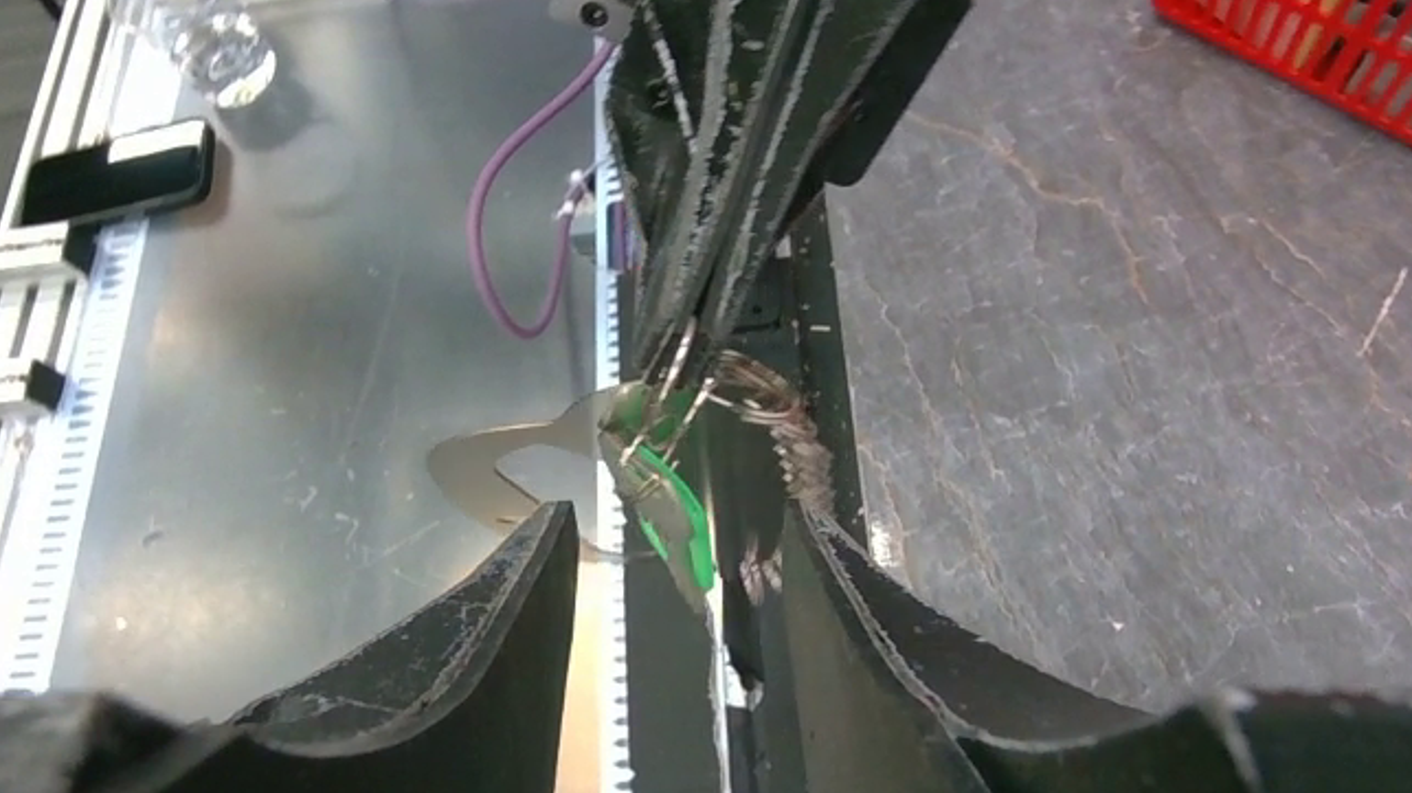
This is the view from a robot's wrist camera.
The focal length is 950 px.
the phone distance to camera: 698 mm
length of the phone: 152 mm
